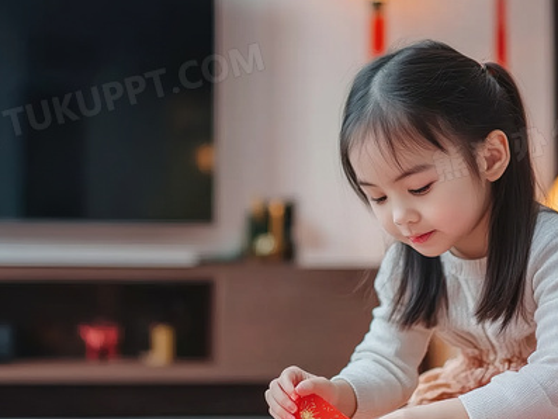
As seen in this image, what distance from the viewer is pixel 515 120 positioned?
4.50ft

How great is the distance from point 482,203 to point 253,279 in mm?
1643

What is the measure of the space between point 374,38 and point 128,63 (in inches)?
26.5

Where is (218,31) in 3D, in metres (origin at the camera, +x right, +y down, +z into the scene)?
(-0.17, -0.50, 3.33)

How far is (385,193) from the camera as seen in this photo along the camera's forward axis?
1281 mm

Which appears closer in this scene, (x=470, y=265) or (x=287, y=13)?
(x=470, y=265)

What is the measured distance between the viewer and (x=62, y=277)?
2.89m

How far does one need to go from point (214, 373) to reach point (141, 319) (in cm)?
40

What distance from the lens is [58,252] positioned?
9.57ft

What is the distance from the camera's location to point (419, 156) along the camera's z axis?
4.16 ft

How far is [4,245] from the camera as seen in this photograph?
325 centimetres

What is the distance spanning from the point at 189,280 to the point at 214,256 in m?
0.32

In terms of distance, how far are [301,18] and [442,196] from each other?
7.08 ft

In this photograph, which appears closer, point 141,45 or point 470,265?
point 470,265

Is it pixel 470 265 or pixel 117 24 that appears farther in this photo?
pixel 117 24

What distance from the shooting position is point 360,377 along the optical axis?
1433 mm

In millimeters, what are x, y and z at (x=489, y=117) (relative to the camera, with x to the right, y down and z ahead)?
(240, -105, 1330)

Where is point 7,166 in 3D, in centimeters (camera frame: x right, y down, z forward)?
(-72, -11, 314)

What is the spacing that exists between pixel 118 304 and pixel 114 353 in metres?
0.19

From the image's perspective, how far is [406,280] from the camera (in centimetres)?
147

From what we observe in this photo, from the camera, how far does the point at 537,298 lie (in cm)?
132
